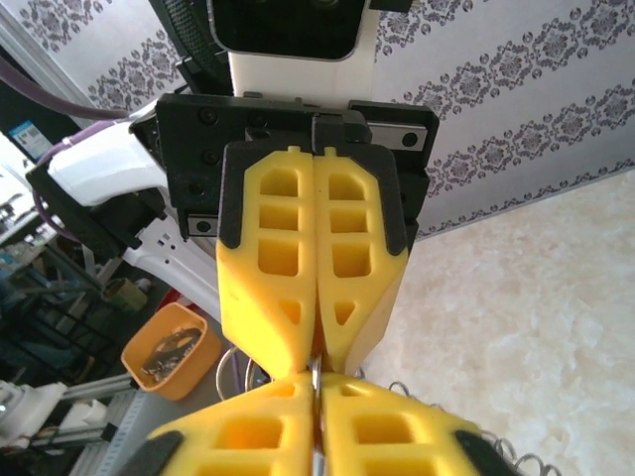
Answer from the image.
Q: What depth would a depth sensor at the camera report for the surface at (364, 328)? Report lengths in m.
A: 0.095
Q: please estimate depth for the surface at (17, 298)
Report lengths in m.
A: 2.642
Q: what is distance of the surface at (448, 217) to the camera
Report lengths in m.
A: 0.757
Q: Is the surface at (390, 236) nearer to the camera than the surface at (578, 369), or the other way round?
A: surface at (390, 236)
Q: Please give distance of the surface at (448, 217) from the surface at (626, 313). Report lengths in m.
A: 0.359
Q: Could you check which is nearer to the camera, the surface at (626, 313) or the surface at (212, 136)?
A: surface at (212, 136)
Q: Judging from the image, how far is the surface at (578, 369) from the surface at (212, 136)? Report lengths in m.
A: 0.463
